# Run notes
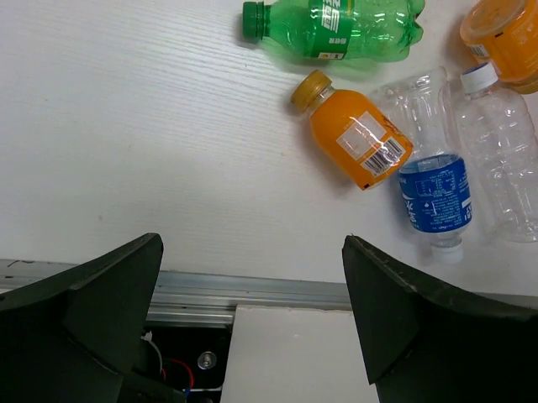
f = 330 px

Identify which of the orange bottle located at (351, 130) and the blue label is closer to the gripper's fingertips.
The orange bottle.
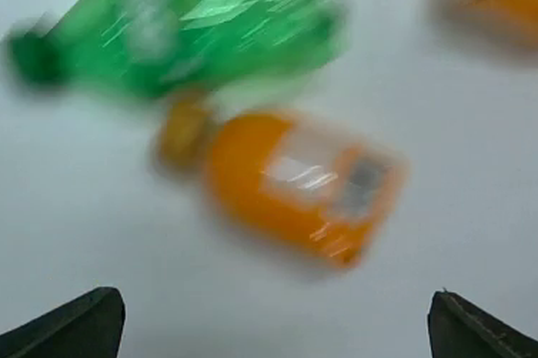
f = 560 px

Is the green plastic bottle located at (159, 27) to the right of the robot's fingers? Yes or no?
No.
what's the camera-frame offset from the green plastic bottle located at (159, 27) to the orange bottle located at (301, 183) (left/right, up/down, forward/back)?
0.068 metres right, 0.075 metres down and 0.000 metres forward.
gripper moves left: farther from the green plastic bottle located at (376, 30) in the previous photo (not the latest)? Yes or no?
Yes.
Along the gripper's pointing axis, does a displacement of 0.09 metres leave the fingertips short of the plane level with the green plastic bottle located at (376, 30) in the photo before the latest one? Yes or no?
Yes.
